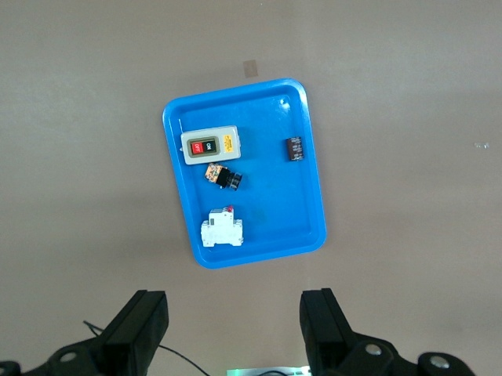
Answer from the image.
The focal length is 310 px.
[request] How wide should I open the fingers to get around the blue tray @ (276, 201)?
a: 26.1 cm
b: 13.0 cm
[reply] a
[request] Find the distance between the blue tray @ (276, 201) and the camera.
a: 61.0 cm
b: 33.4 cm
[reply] a
